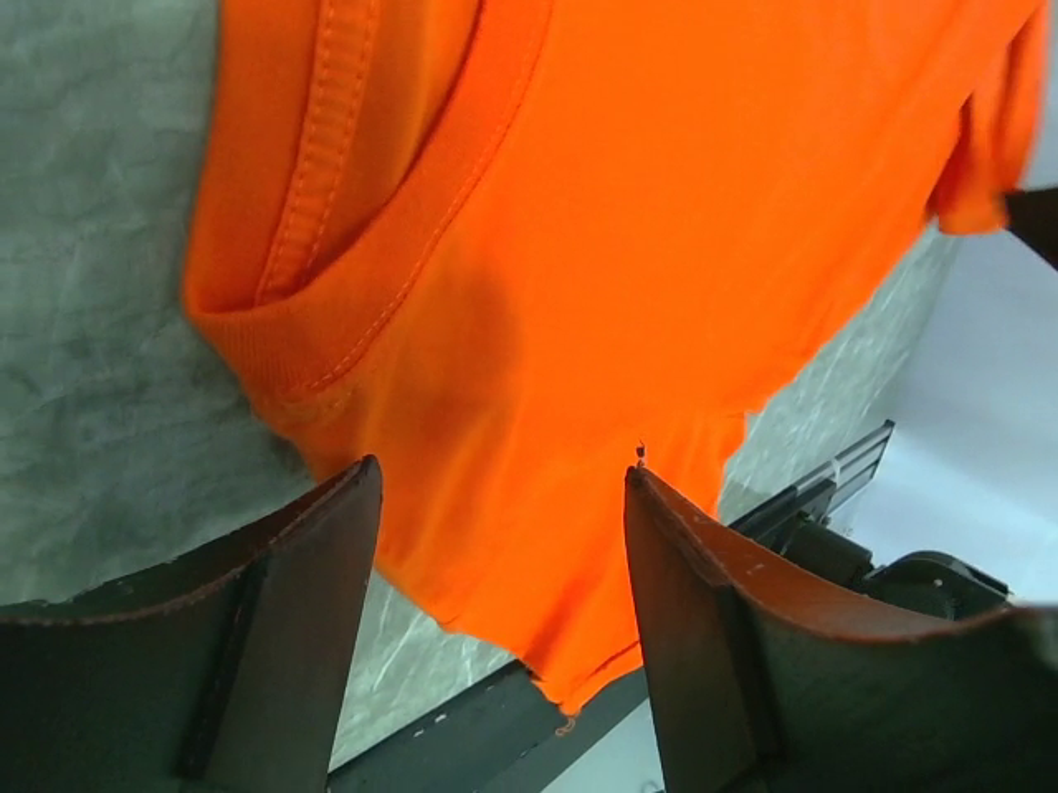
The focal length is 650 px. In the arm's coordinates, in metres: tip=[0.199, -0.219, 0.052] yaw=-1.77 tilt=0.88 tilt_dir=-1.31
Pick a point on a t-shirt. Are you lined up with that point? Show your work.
T-shirt: pixel (516, 240)
Spot straight below the gripper: (393, 412)
Error right in the image ≈ 0.045 m
Error up in the image ≈ 0.038 m
Image right, in the arm's axes = (cos(yaw), sin(yaw)) = (cos(-1.77), sin(-1.77)) = (-0.198, -0.980)
Image up, in the arm's axes = (-sin(yaw), cos(yaw)) = (0.980, -0.198)
Move = error right · image right + error up · image up = 0.045 · (-0.198, -0.980) + 0.038 · (0.980, -0.198) = (0.028, -0.052) m
Goal = tip + move = (0.199, -0.219) + (0.028, -0.052) = (0.227, -0.271) m
Length of the move = √(0.028² + (-0.052)²) = 0.059 m
Lined up (within 0.02 m)? 0.059 ≥ 0.02, so no
